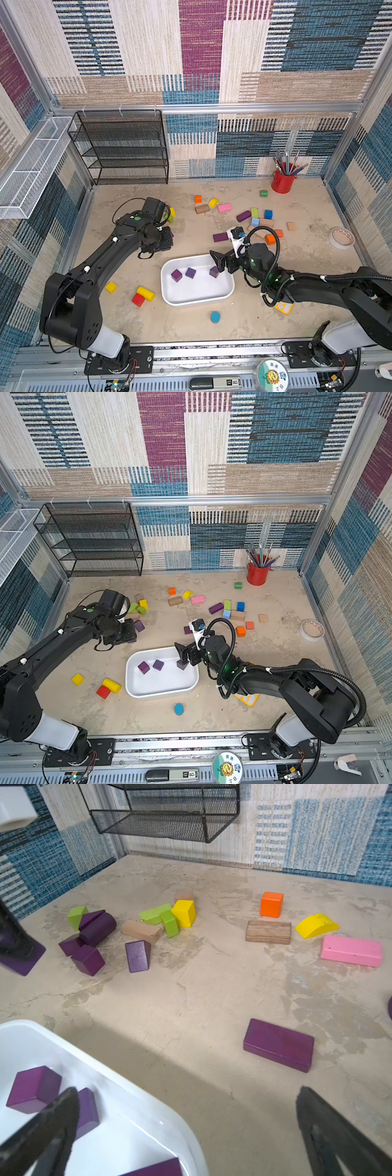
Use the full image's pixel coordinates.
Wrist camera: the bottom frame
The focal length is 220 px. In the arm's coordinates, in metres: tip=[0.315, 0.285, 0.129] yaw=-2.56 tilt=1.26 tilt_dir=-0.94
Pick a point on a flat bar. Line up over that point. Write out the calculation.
Flat bar: pixel (278, 1044)
Spot straight below the gripper: (212, 1156)
Offset right in the picture ≈ 0.069 m
Offset up in the picture ≈ 0.076 m
Picture right, in the arm's axes = (cos(yaw), sin(yaw)) = (cos(-2.56), sin(-2.56)) = (-0.836, -0.549)
Picture up, in the arm's axes = (-sin(yaw), cos(yaw)) = (0.549, -0.836)
Move = offset right · picture right + offset up · picture up = 0.069 · (-0.836, -0.549) + 0.076 · (0.549, -0.836) = (-0.016, -0.101) m
Goal = tip + move = (0.315, 0.285) + (-0.016, -0.101) = (0.299, 0.184) m
Distance to move = √((-0.016)² + (-0.101)²) = 0.102 m
Lined up before moving (within 0.02 m)? 0.102 ≥ 0.02, so no
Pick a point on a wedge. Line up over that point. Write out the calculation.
Wedge: pixel (137, 955)
Spot straight below the gripper: (212, 1156)
Offset right in the picture ≈ -0.091 m
Offset up in the picture ≈ 0.217 m
Picture right, in the arm's axes = (cos(yaw), sin(yaw)) = (cos(-2.56), sin(-2.56)) = (-0.836, -0.549)
Picture up, in the arm's axes = (-sin(yaw), cos(yaw)) = (0.549, -0.836)
Move = offset right · picture right + offset up · picture up = -0.091 · (-0.836, -0.549) + 0.217 · (0.549, -0.836) = (0.195, -0.131) m
Goal = tip + move = (0.315, 0.285) + (0.195, -0.131) = (0.510, 0.154) m
Distance to move = √(0.195² + (-0.131)²) = 0.235 m
Lined up before moving (within 0.02 m)? 0.235 ≥ 0.02, so no
